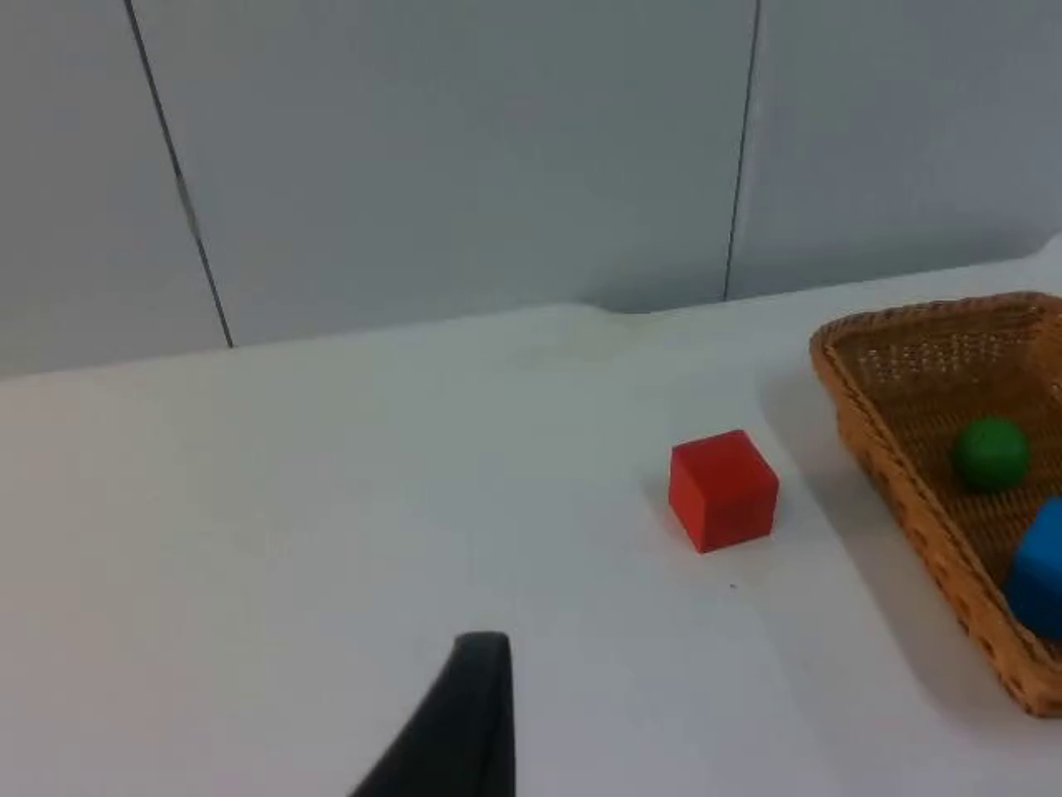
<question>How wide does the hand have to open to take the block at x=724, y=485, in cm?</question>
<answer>approx. 6.7 cm</answer>
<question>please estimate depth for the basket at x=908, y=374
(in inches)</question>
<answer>approx. 27.0 in</answer>
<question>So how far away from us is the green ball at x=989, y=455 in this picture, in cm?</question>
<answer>approx. 59.7 cm</answer>
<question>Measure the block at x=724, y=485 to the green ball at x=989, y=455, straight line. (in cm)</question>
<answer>approx. 15.8 cm</answer>
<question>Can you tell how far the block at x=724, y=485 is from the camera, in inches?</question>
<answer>approx. 22.9 in</answer>
